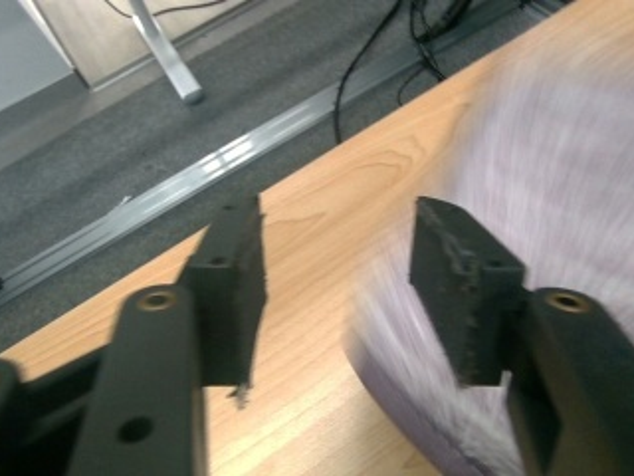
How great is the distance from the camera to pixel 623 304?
0.25 meters

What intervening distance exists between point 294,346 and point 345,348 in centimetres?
3.4

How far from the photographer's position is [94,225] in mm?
1131

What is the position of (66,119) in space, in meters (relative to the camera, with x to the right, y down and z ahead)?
(-0.782, -0.367, 1.321)

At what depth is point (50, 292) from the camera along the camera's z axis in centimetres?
105.3

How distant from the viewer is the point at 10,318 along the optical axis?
103.4 centimetres

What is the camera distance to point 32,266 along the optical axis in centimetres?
109.2

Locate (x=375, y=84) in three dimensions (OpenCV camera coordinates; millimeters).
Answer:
(171, -450, 1260)

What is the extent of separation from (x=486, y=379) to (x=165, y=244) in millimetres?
1078

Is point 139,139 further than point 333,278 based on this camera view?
Yes

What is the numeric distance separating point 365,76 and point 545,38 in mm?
953

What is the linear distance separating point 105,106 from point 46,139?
0.20 m

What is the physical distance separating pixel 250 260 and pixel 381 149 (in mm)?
273

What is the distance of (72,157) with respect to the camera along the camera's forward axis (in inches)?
49.17

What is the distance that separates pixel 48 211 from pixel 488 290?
134.0 centimetres

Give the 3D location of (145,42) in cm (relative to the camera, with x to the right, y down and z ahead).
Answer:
(-58.5, -66.5, 145.0)

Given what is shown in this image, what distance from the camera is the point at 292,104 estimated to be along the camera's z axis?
4.116 ft

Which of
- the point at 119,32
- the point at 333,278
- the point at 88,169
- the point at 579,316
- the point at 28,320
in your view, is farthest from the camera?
the point at 119,32

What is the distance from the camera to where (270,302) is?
0.981 ft

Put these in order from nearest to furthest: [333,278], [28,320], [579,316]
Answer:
[579,316] < [333,278] < [28,320]

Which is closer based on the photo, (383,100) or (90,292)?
(90,292)

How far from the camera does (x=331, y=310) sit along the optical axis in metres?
0.29

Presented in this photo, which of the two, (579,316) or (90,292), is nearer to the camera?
(579,316)
